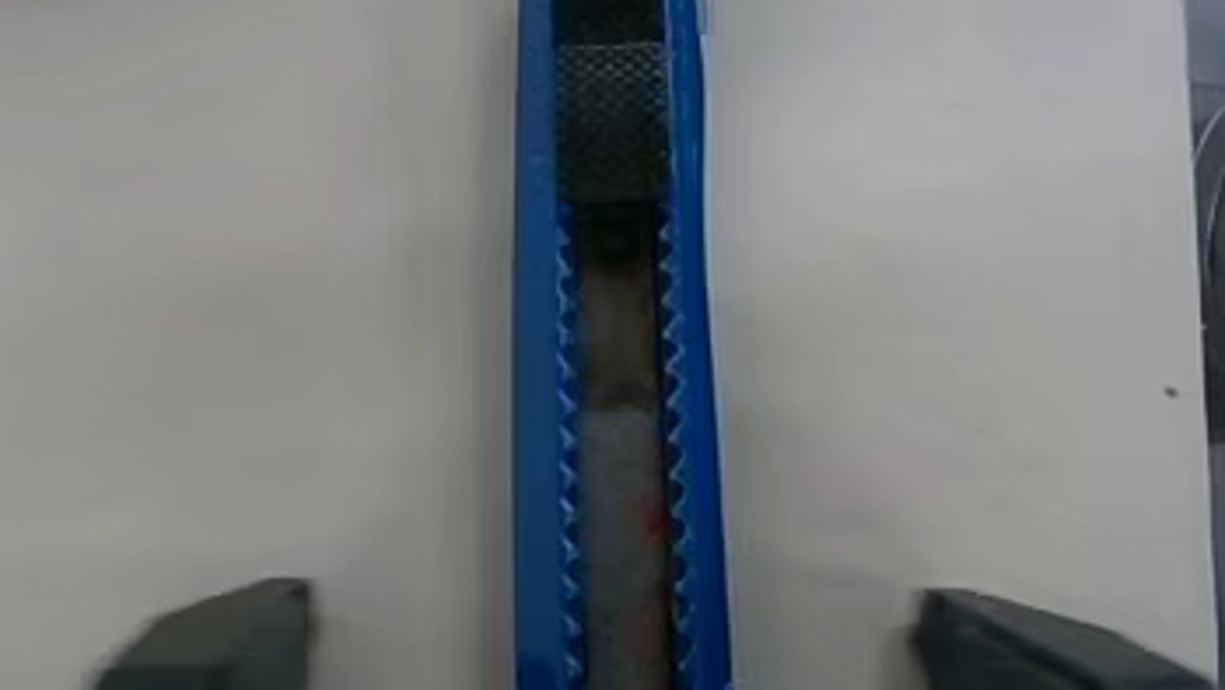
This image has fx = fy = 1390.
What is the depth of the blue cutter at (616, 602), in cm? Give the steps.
Real size ≈ 1.5 cm
Opposite edges: (516, 607), (722, 598)
Size in the image = √((722 - 516)² + (607 - 598)²) = 206 px
Depth = focal length × real size / size in the image = 1390 × 1.5 / 206 = 10.1 cm
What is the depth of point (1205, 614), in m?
0.10
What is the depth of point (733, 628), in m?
0.10
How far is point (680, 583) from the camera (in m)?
0.10
